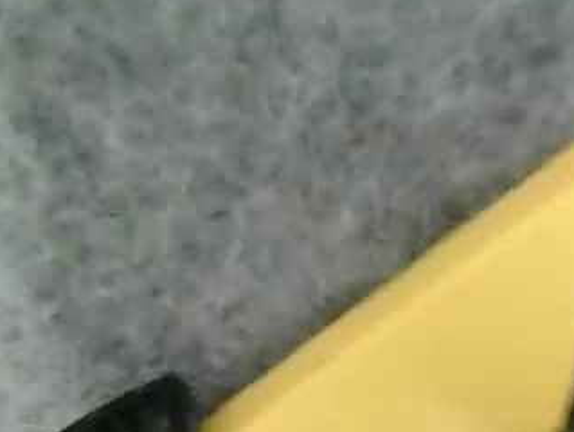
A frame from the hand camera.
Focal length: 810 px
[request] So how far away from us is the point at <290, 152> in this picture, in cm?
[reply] 10.2 cm.
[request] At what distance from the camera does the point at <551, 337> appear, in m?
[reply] 0.105 m.
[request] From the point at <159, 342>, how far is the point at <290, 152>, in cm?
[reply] 3.3 cm.
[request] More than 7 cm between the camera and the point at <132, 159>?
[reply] Yes.
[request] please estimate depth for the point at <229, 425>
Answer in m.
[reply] 0.111 m.
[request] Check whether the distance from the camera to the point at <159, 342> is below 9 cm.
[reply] No.
